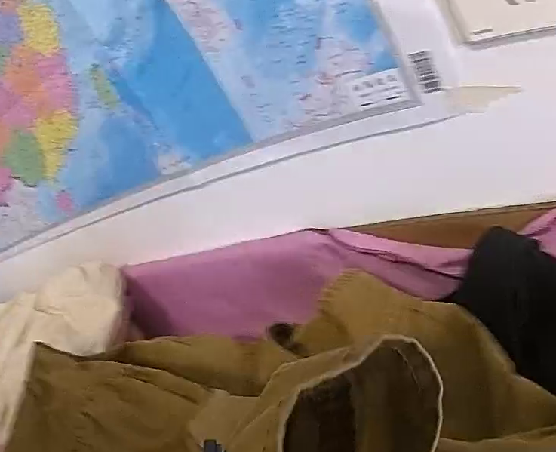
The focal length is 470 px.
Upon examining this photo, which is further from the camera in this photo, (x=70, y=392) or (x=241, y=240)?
(x=241, y=240)

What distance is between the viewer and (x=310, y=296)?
39.0cm

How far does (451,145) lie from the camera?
30.3 centimetres

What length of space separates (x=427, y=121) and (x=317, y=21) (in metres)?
0.097

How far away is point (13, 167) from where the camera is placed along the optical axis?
508 mm

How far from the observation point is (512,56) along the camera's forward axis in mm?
252

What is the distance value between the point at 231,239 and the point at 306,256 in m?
0.085

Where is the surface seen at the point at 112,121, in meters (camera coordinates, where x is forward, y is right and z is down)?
(0.407, -0.148, -0.102)

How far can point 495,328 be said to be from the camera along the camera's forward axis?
22.4cm

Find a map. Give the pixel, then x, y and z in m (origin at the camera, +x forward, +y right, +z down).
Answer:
[84, 28], at (0.353, -0.157, -0.180)

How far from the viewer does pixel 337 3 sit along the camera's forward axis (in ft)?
0.917

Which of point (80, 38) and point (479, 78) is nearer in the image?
point (479, 78)

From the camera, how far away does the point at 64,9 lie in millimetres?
346

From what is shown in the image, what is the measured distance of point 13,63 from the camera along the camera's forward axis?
0.403 meters

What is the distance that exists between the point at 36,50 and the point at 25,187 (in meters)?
0.206

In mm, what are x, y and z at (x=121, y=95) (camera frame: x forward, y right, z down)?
(385, -132, -121)

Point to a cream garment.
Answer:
[23,345]

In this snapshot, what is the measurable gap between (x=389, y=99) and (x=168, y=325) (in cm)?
35.2

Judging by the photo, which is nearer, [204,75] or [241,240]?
[204,75]
